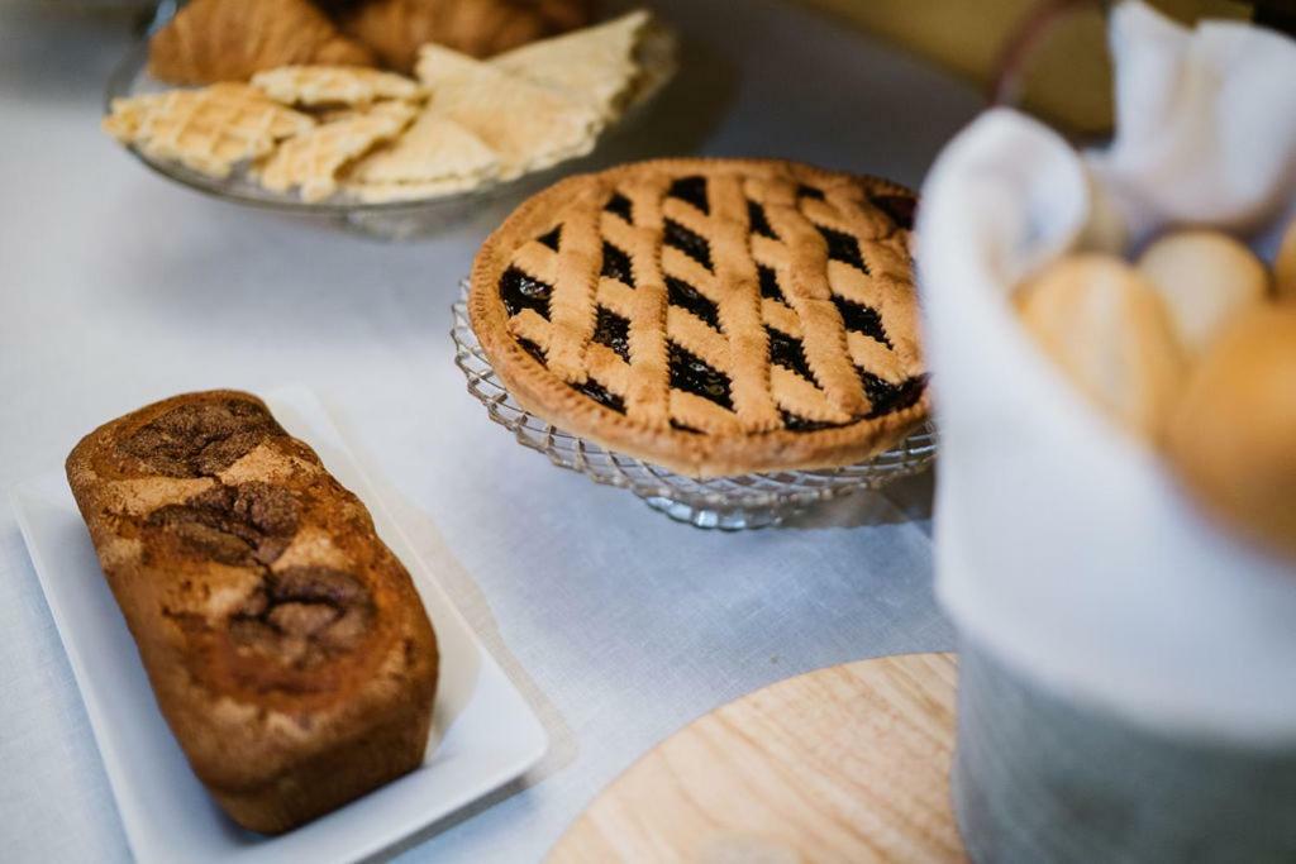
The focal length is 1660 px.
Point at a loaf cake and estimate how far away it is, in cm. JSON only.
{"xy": [258, 607], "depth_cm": 77.5}
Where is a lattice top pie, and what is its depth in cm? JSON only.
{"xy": [710, 315], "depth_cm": 91.3}
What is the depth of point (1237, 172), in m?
0.65
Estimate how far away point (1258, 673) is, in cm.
57.2
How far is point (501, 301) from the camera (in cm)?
91.1
